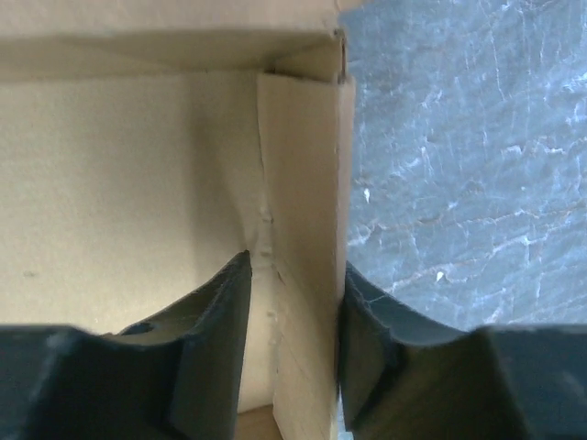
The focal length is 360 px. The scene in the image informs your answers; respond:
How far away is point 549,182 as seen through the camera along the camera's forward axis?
8.06 inches

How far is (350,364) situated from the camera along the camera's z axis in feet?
0.313

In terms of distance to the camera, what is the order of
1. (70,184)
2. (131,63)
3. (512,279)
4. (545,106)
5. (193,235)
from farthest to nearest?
1. (512,279)
2. (545,106)
3. (193,235)
4. (70,184)
5. (131,63)

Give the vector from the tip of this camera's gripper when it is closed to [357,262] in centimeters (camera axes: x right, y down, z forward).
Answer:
(3.4, 0.4, 3.1)

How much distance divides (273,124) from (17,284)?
0.108 meters

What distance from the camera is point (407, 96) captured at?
5.91 inches

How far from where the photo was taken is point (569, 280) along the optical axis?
0.258 m

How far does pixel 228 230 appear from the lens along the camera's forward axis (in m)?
0.145

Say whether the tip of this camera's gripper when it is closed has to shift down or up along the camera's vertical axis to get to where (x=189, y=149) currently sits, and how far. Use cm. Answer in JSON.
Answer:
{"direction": "up", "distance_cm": 4.2}

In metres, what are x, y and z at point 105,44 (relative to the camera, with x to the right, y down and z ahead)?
(-0.041, -0.039, 0.078)

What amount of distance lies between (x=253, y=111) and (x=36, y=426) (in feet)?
0.371

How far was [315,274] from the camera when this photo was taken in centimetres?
11.5

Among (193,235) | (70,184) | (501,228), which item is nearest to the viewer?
(70,184)

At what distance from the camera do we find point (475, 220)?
7.76 inches

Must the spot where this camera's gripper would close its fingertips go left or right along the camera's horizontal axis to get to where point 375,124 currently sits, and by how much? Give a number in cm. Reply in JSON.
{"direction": "right", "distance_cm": 3.6}

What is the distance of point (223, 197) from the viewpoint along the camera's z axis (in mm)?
138

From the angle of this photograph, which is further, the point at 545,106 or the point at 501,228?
the point at 501,228

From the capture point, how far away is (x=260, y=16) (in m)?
0.075

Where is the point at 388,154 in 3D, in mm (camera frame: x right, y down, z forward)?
(42, -30, 159)

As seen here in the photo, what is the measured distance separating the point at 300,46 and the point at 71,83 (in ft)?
0.230

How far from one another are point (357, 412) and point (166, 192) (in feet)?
0.311

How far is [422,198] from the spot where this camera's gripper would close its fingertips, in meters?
0.077

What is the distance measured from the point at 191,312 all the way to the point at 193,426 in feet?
0.081

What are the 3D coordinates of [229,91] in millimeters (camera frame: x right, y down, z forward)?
(-22, -44, 122)

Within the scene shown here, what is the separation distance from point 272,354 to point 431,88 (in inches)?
5.65

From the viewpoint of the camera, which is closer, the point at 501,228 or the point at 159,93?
the point at 159,93

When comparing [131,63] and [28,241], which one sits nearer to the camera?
[131,63]
